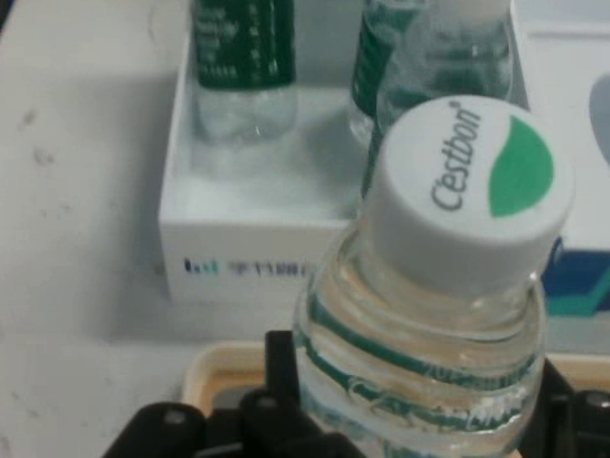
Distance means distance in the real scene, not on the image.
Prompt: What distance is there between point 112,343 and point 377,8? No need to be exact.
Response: 24 cm

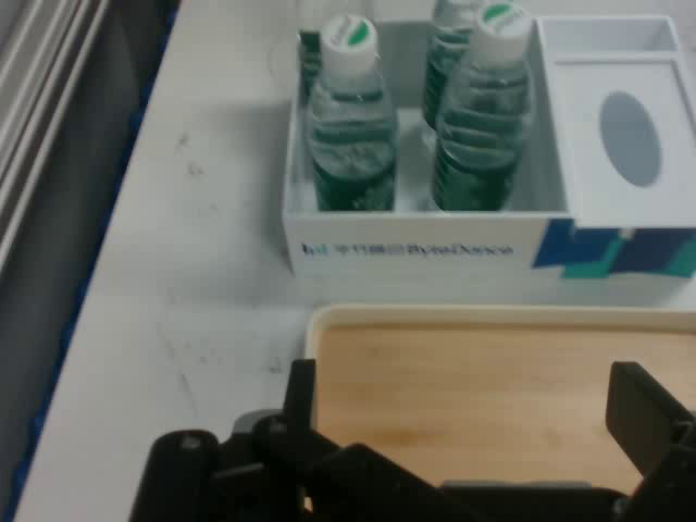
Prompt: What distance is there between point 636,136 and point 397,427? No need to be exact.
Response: 27 cm

